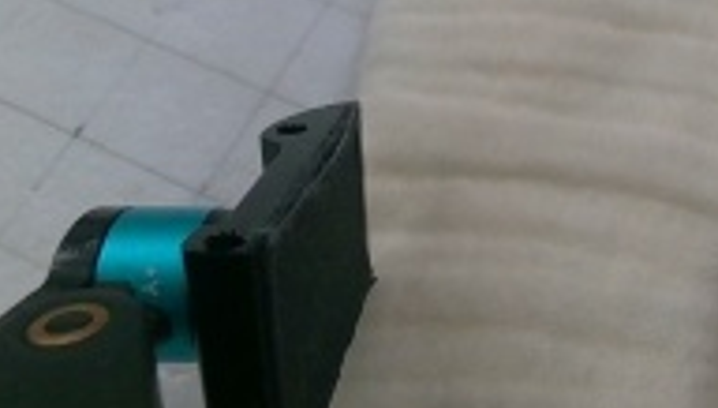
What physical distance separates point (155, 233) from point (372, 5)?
0.246ft

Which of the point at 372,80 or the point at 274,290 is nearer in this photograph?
the point at 274,290

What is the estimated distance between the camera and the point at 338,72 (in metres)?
0.14

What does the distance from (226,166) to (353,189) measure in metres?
0.05

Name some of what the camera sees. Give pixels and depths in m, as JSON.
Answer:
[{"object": "folded cloth", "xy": [618, 140], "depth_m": 0.096}]

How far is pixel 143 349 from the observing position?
6.6 centimetres

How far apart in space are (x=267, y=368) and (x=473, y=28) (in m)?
0.07

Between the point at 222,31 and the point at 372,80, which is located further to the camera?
the point at 222,31

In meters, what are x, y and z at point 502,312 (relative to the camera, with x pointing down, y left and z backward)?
(0.014, -0.019, -0.107)

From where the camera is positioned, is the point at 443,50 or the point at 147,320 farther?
the point at 443,50

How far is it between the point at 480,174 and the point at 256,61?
0.06 m

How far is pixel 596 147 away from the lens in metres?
0.10

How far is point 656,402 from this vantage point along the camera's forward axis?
0.284 ft

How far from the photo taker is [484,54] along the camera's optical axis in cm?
11.7

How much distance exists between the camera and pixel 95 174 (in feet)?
0.45

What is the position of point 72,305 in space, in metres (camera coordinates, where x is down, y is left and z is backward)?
(0.008, 0.023, -0.072)

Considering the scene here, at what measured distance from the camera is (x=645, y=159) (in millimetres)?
95

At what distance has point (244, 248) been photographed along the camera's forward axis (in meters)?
0.07
